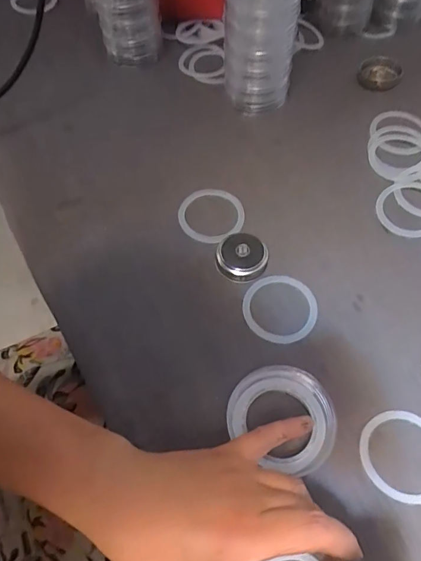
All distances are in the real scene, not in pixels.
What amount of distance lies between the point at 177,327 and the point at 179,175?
153mm

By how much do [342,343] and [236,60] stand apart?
294 mm

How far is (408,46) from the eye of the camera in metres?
0.519

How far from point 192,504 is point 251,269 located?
0.192m

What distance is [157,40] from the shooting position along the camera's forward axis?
1.742 ft

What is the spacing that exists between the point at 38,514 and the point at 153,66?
490mm

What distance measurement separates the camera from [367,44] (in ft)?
1.837

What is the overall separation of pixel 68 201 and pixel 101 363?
6.52 inches

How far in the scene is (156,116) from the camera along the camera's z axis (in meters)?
0.552

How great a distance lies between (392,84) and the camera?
1.594ft

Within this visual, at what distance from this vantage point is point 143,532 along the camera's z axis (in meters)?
0.225

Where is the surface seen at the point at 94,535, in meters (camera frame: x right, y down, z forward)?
(-0.059, 0.130, 0.230)

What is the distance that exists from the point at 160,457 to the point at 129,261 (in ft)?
0.562

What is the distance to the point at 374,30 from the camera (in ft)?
1.811

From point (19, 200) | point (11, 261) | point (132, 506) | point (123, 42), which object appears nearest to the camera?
point (132, 506)

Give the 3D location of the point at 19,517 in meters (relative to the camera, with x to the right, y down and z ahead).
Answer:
(-0.161, 0.200, 0.382)

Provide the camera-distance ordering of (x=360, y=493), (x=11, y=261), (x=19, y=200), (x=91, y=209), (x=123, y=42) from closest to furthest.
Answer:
(x=360, y=493) → (x=91, y=209) → (x=19, y=200) → (x=123, y=42) → (x=11, y=261)

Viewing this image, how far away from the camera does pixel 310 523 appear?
0.227 metres

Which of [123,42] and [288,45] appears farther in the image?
[123,42]

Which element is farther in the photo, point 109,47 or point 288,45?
point 109,47

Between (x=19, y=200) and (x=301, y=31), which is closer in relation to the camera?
(x=19, y=200)

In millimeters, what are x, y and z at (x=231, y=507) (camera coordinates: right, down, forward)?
(11, 114, 229)

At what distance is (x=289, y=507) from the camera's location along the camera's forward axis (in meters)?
0.234
